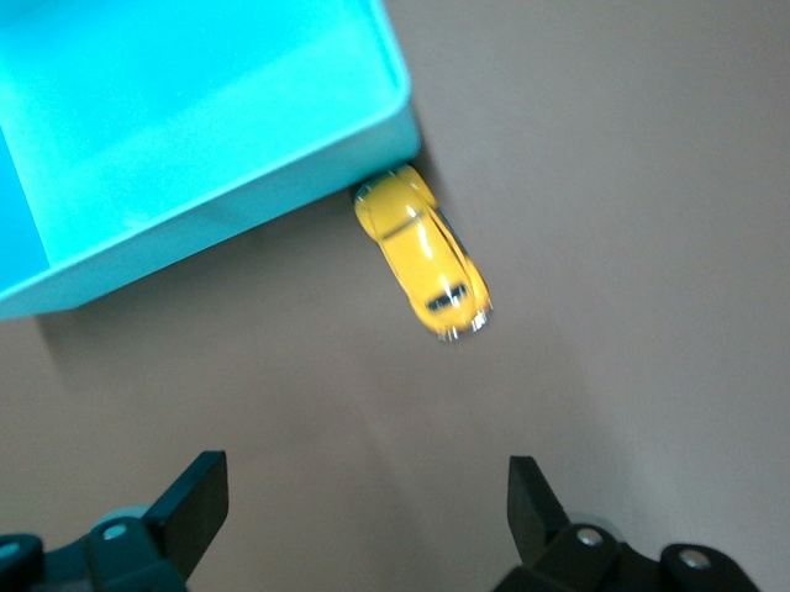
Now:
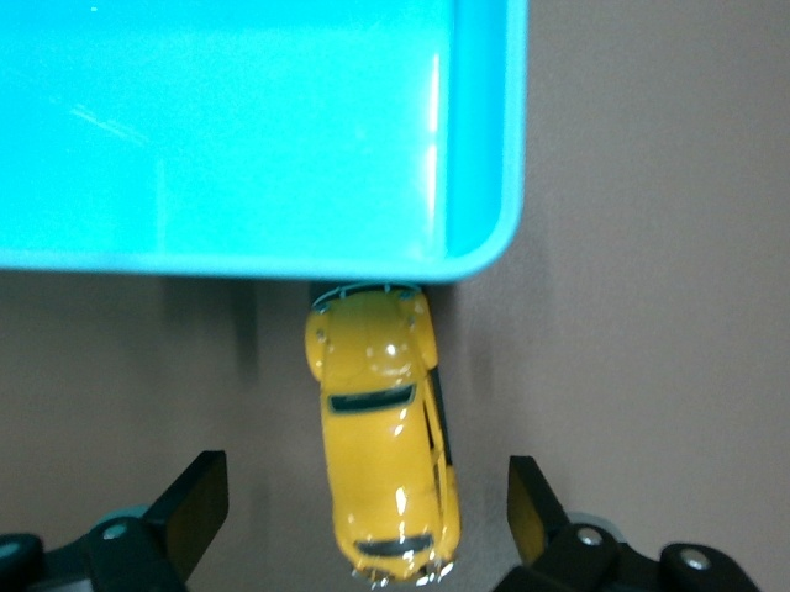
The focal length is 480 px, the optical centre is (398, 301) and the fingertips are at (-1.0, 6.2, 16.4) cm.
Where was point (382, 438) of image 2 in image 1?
[414, 245]
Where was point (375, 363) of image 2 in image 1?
[397, 208]
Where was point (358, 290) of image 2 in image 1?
[376, 181]
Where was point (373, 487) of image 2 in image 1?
[420, 262]
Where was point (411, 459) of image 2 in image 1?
[434, 242]
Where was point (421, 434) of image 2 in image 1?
[436, 231]
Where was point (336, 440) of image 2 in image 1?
[393, 253]
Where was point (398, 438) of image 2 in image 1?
[422, 242]
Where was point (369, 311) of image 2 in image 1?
[386, 186]
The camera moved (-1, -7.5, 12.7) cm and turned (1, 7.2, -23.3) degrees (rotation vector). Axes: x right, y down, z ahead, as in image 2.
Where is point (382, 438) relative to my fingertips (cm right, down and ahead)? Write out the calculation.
In image 1: (414, 245)
Lens distortion: small
Corrected for the turn = (414, 245) rotated by (-1, -7.2, 23.3) degrees = (374, 252)
Parallax in y = 252 - 438 = -186 px
Pixels from centre = 252 - 301 = -49 px
Depth = (focal length * move down - pixels from centre * move ahead) / parallax = (480 * (-7.5) - (-49) * 12.7) / (-186) = (-3600 - (-622.3)) / (-186) = -2977.7 / (-186) = 16.0 cm
Right of the camera = (x - centre x) * depth / focal length = (382 - 398) * 16.0 / 480 = -0.5 cm
Down from the camera = (y - centre y) * depth / focal length = (438 - 301) * 16.0 / 480 = 4.6 cm
From the fingertips = (right, down, depth) - fingertips = (-0.5, 4.6, 16.0) - (-1.0, 6.2, 16.4) = (0.5, -1.6, -0.4) cm
Would the fingertips close on that exact spot? maybe
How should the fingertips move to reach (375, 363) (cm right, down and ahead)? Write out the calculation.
In image 1: (397, 208)
Lens distortion: small
Corrected for the turn = (397, 208) rotated by (-1, -7.2, 23.3) degrees = (373, 211)
Parallax in y = 211 - 363 = -152 px
Pixels from centre = 211 - 301 = -90 px
Depth = (focal length * move down - pixels from centre * move ahead) / parallax = (480 * (-7.5) - (-90) * 12.7) / (-152) = (-3600 - (-1143)) / (-152) = -2457 / (-152) = 16.2 cm
Right of the camera = (x - centre x) * depth / focal length = (375 - 398) * 16.2 / 480 = -0.8 cm
Down from the camera = (y - centre y) * depth / focal length = (363 - 301) * 16.2 / 480 = 2.1 cm
From the fingertips = (right, down, depth) - fingertips = (-0.8, 2.1, 16.2) - (-1.0, 6.2, 16.4) = (0.2, -4.1, -0.2) cm
Would the fingertips close on that exact spot? no
